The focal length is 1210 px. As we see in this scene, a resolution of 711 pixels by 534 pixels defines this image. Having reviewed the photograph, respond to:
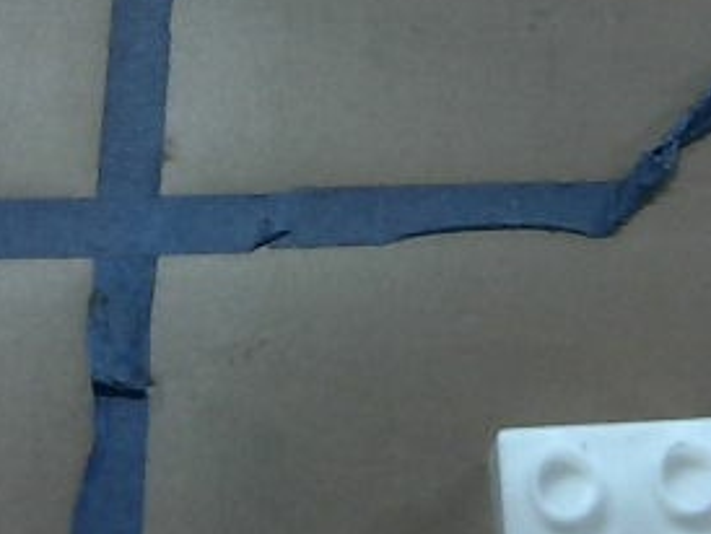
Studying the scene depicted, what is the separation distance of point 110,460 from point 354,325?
41 millimetres

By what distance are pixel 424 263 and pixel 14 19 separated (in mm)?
82

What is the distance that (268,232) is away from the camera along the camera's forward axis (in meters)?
0.193

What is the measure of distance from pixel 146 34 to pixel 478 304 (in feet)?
0.239

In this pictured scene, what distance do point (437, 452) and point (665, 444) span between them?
36 millimetres

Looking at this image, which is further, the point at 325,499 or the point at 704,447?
the point at 325,499

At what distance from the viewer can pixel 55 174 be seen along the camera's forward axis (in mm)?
197

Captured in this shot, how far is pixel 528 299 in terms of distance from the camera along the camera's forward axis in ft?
0.616

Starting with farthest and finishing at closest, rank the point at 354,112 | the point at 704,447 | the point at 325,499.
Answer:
1. the point at 354,112
2. the point at 325,499
3. the point at 704,447

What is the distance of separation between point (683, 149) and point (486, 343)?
1.85 inches

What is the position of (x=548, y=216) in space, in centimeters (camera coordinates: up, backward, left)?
(0.8, -19.2, -3.1)

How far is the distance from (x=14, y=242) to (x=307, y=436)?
0.056m

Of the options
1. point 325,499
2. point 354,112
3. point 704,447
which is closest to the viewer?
point 704,447

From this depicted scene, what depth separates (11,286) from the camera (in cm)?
19.1

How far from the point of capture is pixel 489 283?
189mm

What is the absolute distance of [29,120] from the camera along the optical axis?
20.1 cm

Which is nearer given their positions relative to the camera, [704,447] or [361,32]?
[704,447]

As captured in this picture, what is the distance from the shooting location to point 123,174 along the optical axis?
0.197 meters

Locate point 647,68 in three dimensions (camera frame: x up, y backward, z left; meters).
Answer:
(0.034, -0.200, -0.049)

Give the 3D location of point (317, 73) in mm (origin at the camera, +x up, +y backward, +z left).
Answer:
(32, -202, 6)

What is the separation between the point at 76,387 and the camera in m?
0.186

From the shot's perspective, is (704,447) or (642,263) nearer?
(704,447)

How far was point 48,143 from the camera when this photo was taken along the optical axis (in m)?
0.199
